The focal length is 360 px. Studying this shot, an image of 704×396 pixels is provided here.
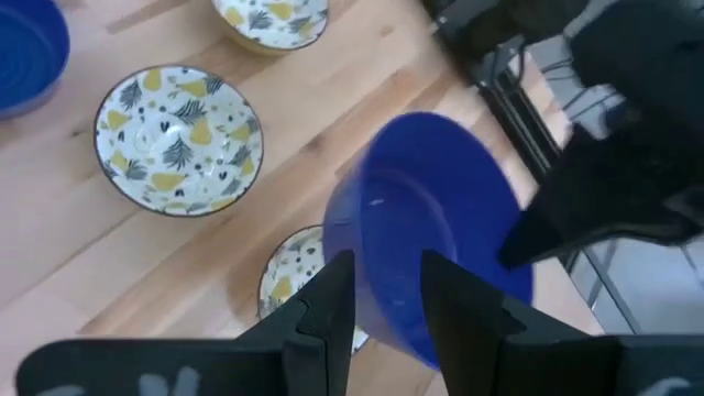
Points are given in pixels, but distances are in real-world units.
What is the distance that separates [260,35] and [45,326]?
0.31 metres

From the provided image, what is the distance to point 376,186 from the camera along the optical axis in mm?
191

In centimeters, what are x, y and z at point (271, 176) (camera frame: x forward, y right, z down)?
(36.2, -8.3, -2.3)

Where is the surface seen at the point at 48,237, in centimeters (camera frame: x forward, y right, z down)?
(26.5, -22.8, 2.8)

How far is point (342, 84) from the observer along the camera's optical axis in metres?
0.42

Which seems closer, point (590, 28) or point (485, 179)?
point (590, 28)

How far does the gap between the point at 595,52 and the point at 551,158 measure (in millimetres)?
567

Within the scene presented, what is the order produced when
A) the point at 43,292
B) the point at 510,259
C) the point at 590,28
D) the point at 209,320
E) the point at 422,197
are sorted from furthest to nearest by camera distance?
the point at 209,320 > the point at 43,292 > the point at 422,197 > the point at 510,259 > the point at 590,28

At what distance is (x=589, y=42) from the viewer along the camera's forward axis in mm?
102

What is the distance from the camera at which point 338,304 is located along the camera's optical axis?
7.2 centimetres

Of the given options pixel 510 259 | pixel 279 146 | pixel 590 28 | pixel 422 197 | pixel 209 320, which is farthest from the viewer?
pixel 279 146

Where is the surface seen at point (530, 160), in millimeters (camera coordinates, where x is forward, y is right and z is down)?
(577, 288, -64)

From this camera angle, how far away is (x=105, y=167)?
241mm

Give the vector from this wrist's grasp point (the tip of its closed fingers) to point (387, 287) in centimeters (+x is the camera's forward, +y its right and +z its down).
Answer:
(6.4, 0.6, 2.4)

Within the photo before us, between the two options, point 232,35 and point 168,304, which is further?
point 232,35

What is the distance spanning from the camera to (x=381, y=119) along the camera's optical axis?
446mm

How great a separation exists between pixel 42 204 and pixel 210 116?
14.2 cm

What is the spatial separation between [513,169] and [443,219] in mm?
413

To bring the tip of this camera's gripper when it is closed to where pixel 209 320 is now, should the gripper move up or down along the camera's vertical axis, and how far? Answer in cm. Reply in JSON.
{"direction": "down", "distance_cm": 8.8}

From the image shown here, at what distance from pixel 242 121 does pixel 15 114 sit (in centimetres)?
15.7

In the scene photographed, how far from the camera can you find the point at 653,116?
9.2 cm

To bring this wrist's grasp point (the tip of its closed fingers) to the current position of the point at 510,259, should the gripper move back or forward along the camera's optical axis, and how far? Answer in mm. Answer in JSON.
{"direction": "forward", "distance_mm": 73}

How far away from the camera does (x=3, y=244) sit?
0.25m

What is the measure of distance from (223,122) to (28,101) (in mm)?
132

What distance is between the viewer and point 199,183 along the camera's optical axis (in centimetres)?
31.4

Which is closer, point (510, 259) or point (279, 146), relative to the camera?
point (510, 259)

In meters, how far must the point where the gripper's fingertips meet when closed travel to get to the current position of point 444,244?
0.10
